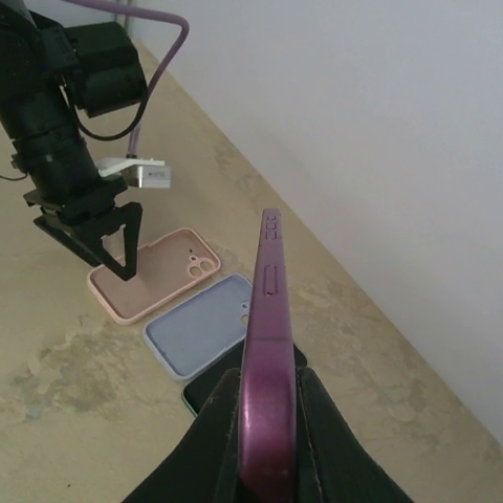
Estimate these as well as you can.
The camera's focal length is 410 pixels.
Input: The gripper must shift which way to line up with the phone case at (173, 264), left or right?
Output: left
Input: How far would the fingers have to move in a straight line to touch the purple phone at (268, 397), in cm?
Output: roughly 2.6 cm
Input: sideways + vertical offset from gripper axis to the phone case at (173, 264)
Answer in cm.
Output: 12.2 cm left, 16.8 cm down
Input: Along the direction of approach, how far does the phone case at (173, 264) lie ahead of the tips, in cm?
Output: roughly 37.6 cm
